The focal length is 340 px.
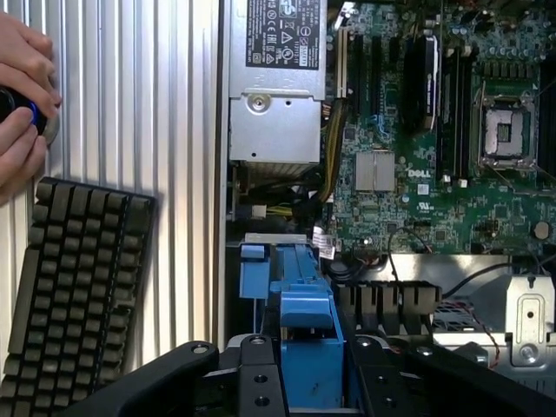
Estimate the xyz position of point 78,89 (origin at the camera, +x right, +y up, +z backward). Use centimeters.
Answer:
(-23.1, 14.3, -39.3)

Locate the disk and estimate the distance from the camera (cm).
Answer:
(308, 330), 12.9 cm

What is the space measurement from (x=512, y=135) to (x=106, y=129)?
476mm

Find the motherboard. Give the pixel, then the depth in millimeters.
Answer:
(434, 148), 395 millimeters

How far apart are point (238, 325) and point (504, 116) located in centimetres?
38.0

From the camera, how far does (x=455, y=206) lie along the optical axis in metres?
0.398

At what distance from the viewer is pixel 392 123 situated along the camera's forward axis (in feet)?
1.283

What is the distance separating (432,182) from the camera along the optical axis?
1.298ft

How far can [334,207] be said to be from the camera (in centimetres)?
39.0

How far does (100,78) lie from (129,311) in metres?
0.270

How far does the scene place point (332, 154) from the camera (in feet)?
1.015

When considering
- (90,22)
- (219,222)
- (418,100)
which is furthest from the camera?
(90,22)

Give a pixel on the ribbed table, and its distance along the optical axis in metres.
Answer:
(175,130), 0.401 metres

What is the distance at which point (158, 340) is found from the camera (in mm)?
409

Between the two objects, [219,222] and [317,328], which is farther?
[219,222]

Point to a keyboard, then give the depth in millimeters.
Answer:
(74, 287), 367 millimeters

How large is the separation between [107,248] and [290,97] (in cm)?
25.8

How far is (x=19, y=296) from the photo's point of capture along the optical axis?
36.1 cm

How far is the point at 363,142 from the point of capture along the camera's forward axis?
1.278ft

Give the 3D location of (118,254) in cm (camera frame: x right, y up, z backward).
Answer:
(-17.2, -4.5, -36.9)

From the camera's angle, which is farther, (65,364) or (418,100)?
(65,364)
